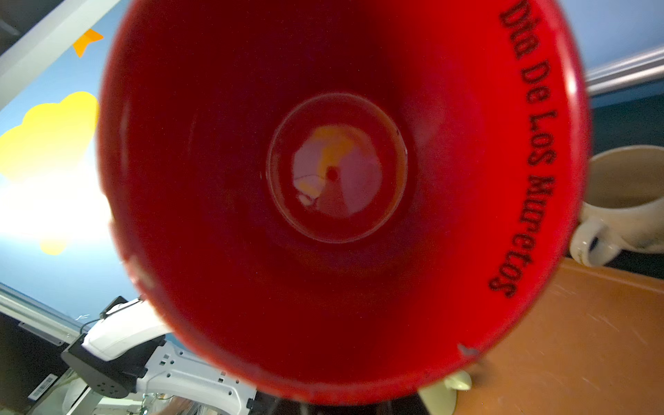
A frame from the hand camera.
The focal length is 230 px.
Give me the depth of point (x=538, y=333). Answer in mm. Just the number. 296
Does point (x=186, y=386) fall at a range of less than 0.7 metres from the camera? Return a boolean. True
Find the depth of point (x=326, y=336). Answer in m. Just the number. 0.070
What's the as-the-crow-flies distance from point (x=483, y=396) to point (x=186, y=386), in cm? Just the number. 45.0
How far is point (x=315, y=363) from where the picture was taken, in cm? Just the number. 6.0
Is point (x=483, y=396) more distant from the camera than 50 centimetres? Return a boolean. False
